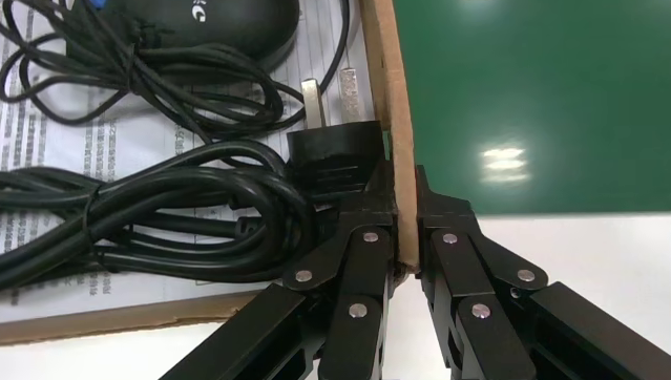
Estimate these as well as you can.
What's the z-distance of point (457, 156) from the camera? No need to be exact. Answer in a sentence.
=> The camera is 30 cm from point (457, 156).
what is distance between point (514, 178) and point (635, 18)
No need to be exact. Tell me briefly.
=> approx 15 cm
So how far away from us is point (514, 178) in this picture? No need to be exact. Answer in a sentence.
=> Point (514, 178) sits about 29 cm away.
